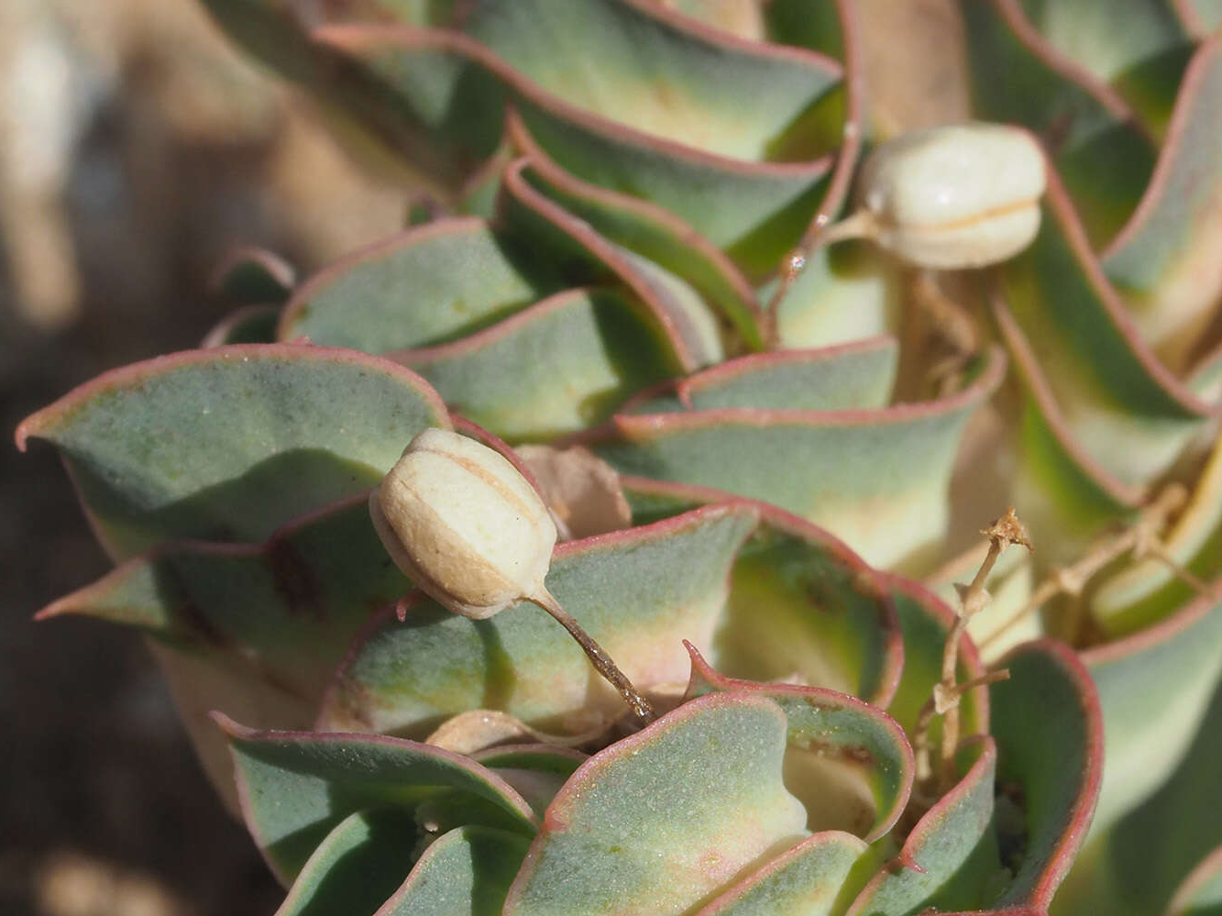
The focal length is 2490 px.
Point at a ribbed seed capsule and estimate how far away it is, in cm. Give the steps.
Location: (476, 535)
Edge pixels: (401, 455), (648, 722)
Apparent span = sqrt((648 - 401)**2 + (722 - 455)**2) = 364 px
Actual span ~ 1.1 cm
Depth = focal length * actual span / apparent span = 2490 * 1.1 / 364 = 7.5 cm
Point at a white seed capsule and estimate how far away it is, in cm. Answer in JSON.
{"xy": [954, 194], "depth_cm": 8.9}
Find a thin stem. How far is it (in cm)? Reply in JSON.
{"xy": [595, 656], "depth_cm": 7.8}
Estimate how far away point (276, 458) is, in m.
0.083
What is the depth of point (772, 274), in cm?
9.4
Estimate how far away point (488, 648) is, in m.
0.081
